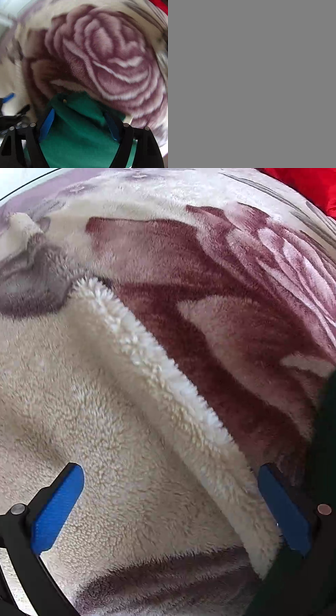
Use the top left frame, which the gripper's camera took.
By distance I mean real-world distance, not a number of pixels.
the point at (43, 128)–the point at (144, 82) distance: 122 millimeters
front-most of the point at (124, 63), the point at (41, 71): the point at (124, 63)
more distant of the point at (18, 67) / the point at (69, 19): the point at (18, 67)
